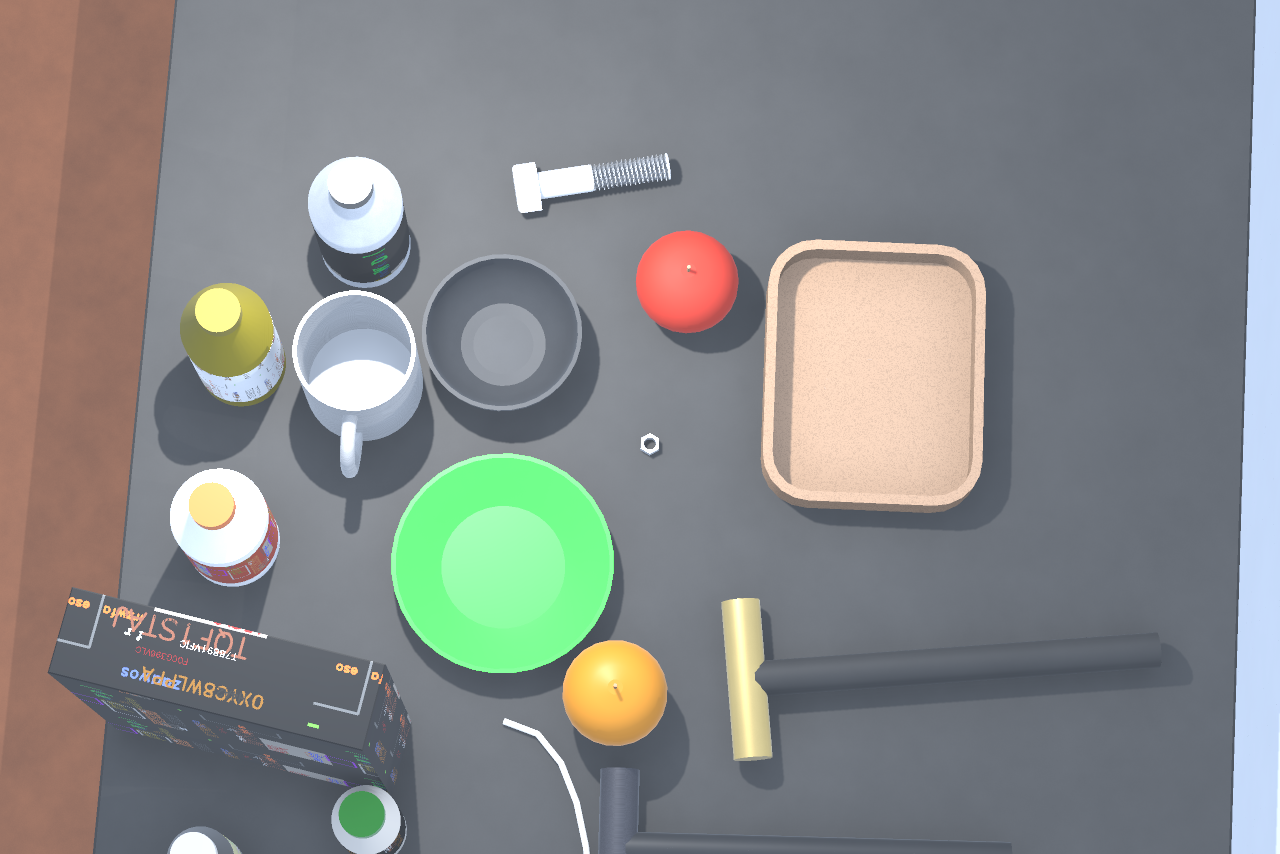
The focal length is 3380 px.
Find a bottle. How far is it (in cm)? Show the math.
Location: (225, 527)
Edge pixels: (184, 552), (265, 503)
Size in pixels = sqrt((265 - 184)**2 + (552 - 503)**2) = 95 px
Physical size ~ 6.3 cm
Depth = focal length * physical size / size in pixels = 3380 * 6.3 / 95 = 224.1 cm
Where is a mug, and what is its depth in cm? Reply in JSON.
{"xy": [358, 369], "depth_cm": 239.1}
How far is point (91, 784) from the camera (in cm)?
305.5
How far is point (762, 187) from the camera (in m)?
2.426
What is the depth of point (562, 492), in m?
2.362
